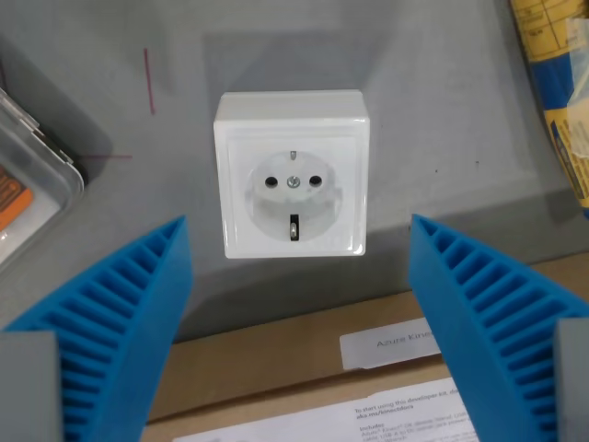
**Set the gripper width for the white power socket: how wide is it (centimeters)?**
5.9 centimeters

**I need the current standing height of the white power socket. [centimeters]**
5.1 centimeters

